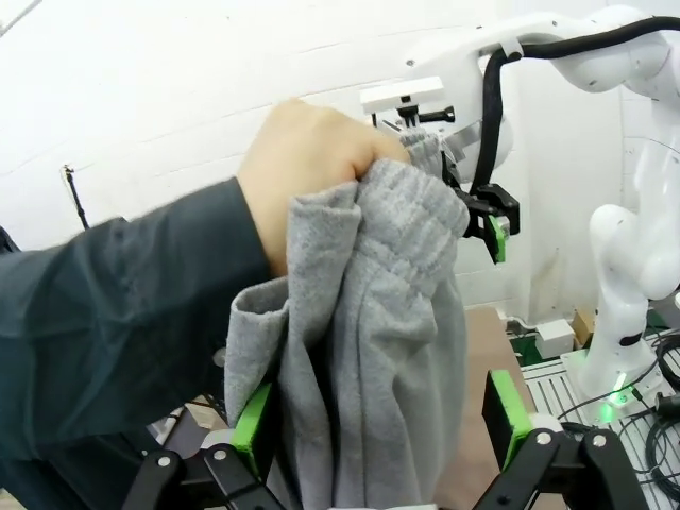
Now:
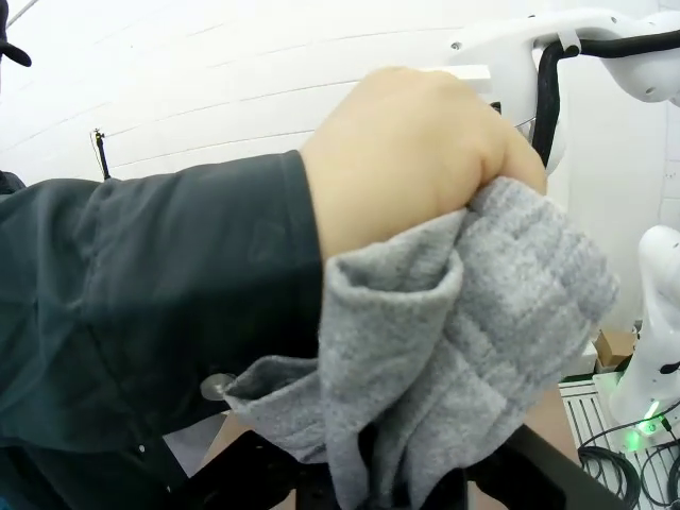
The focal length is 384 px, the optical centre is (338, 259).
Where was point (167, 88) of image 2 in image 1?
[130, 119]
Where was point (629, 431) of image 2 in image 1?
[601, 404]
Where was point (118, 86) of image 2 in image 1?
[83, 120]
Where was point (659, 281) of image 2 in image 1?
[608, 257]
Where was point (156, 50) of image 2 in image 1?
[117, 82]
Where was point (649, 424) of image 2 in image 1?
[620, 395]
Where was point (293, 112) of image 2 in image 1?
[253, 130]
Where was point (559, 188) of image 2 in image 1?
[516, 177]
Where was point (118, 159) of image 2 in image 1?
[89, 192]
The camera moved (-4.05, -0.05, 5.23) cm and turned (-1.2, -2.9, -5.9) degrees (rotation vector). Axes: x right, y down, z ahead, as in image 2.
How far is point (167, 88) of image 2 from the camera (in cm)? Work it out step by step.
In image 1: (130, 119)
Lens distortion: too large to triangulate
Estimated depth ≈ 160.0 cm
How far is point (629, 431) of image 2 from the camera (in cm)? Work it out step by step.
In image 1: (601, 404)
Lens distortion: too large to triangulate
Estimated depth ≈ 56.1 cm
